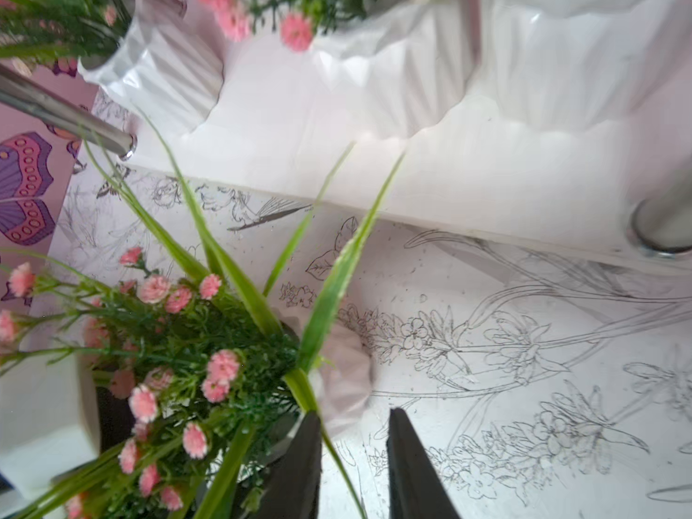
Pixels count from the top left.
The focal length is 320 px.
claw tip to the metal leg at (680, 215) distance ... 14.3 centimeters
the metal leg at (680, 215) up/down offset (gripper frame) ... 4.5 centimeters up
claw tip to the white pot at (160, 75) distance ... 30.0 centimeters
